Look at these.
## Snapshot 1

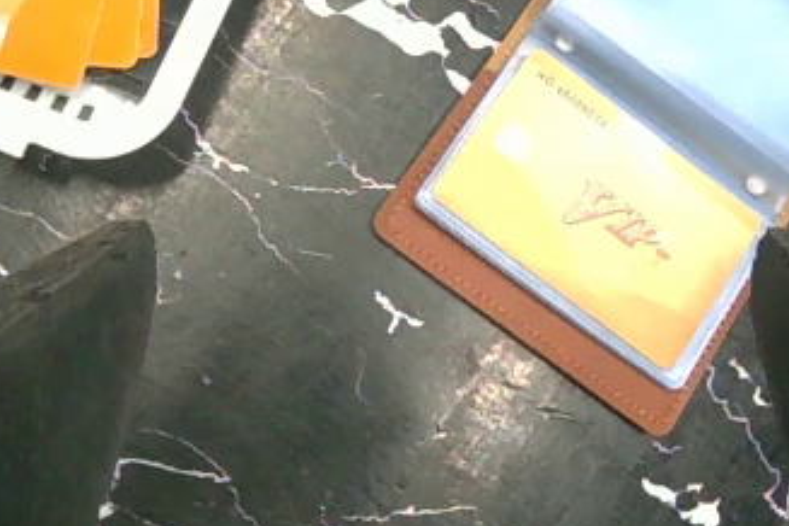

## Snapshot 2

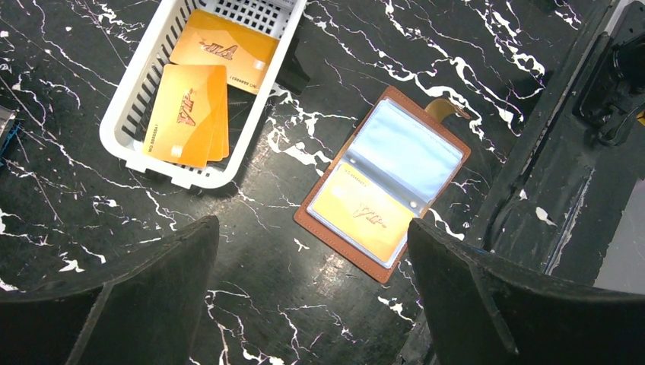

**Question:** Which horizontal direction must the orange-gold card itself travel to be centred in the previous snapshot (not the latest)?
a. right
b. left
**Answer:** b

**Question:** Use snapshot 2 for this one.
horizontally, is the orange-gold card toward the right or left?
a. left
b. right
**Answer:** a

